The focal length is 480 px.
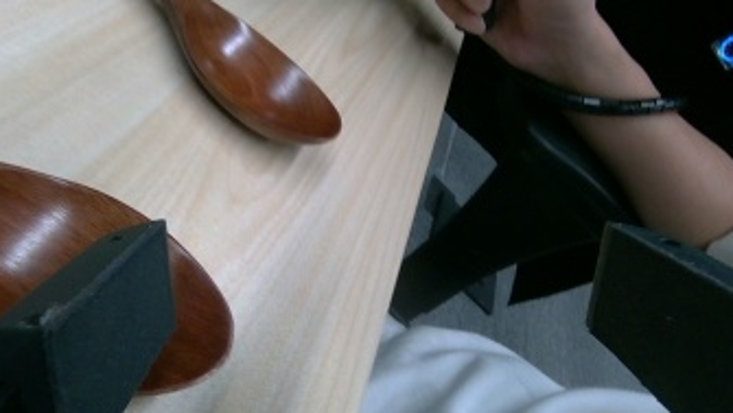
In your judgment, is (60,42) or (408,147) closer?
(60,42)

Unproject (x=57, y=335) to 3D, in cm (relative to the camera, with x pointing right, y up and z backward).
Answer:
(-3.6, -1.5, -5.4)

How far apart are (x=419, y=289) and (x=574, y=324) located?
146.2cm

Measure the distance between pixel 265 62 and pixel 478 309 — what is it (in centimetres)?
127.4

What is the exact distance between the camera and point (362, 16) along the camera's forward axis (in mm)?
267

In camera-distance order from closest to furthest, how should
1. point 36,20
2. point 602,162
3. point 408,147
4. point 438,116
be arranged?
point 36,20 → point 408,147 → point 438,116 → point 602,162

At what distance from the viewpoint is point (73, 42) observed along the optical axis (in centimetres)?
13.3

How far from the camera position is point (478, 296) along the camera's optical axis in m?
1.37

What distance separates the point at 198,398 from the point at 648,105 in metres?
0.32

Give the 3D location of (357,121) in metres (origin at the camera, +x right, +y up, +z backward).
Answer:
(-0.004, 0.039, -0.218)

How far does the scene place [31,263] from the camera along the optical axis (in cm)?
9.1

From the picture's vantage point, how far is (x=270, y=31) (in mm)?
202

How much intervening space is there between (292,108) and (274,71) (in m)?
0.02

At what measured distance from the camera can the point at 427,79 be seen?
0.29 m

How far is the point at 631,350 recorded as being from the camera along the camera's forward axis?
8.7 centimetres

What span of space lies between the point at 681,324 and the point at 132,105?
14.3 centimetres

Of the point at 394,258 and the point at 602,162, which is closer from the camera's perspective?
the point at 394,258

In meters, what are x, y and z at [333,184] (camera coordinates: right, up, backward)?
(-0.013, 0.009, -0.187)

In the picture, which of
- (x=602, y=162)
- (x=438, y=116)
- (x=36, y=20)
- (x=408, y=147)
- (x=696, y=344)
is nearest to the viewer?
(x=696, y=344)

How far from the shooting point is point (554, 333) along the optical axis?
158.3 cm

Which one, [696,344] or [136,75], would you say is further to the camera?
[136,75]

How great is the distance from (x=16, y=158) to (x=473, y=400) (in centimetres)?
22.3

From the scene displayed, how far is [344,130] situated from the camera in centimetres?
20.8
